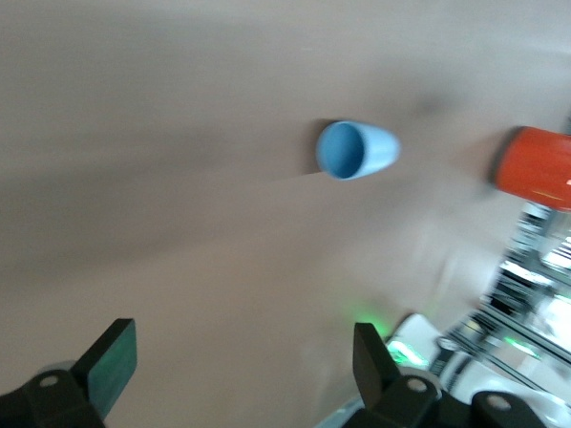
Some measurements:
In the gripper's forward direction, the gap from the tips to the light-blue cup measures 357 mm.
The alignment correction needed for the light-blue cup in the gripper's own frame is 127 mm to the right and 104 mm up.
